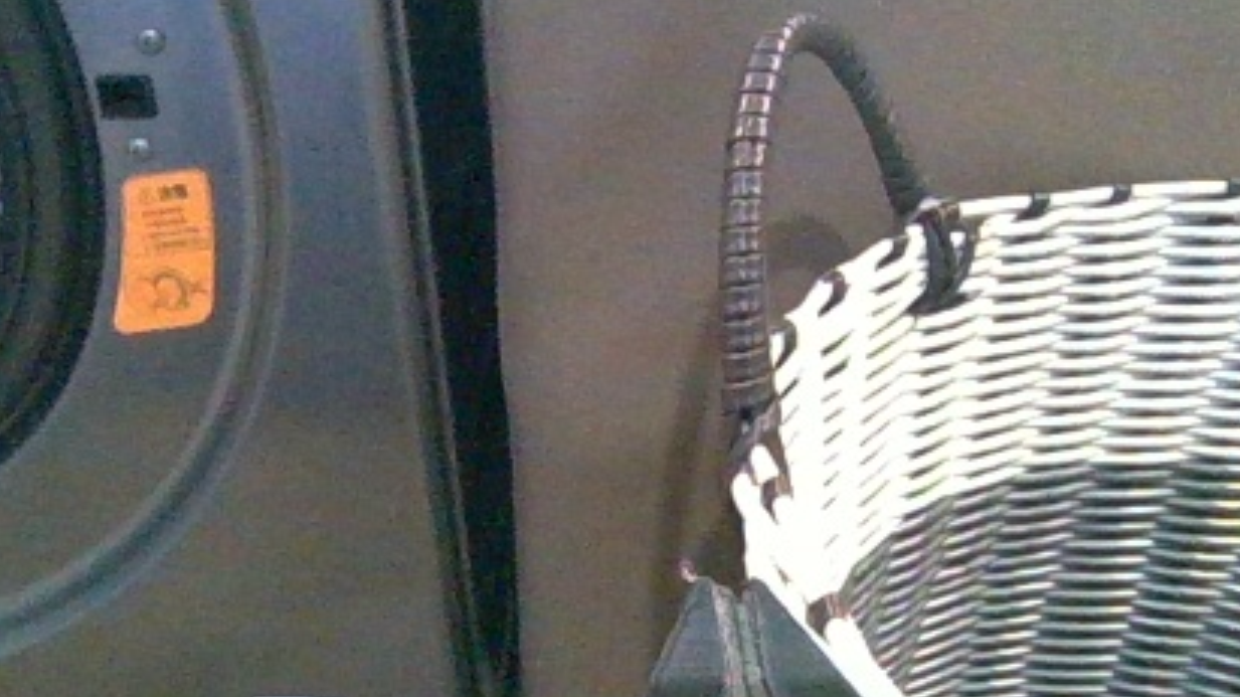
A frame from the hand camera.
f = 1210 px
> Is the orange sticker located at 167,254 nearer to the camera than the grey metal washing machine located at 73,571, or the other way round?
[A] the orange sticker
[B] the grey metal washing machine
A
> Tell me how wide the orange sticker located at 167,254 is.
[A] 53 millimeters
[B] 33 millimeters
B
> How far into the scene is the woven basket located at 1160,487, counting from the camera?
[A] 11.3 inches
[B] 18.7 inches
B
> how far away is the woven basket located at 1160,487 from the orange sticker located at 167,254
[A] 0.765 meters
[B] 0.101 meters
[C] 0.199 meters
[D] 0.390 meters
D
